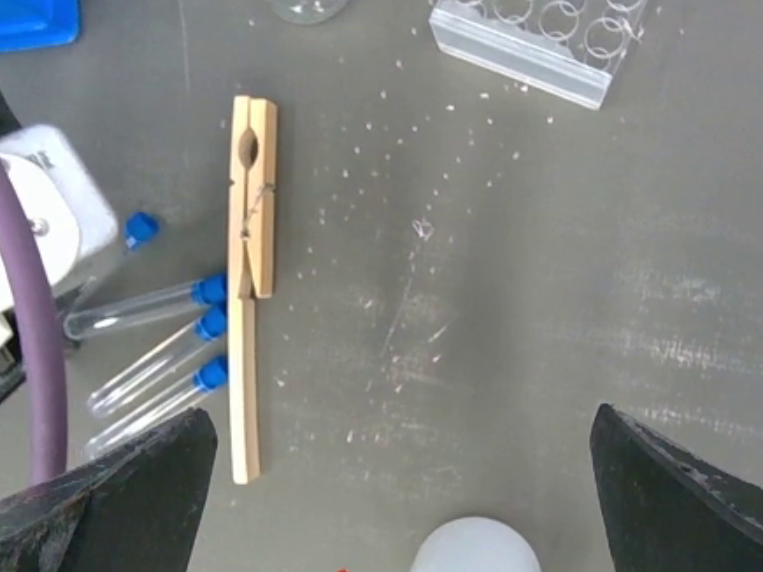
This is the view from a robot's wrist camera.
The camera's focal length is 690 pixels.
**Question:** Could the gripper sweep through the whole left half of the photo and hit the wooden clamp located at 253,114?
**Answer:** Yes

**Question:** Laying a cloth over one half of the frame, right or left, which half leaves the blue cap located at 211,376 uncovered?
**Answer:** Right

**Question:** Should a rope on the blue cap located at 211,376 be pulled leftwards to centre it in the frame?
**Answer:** No

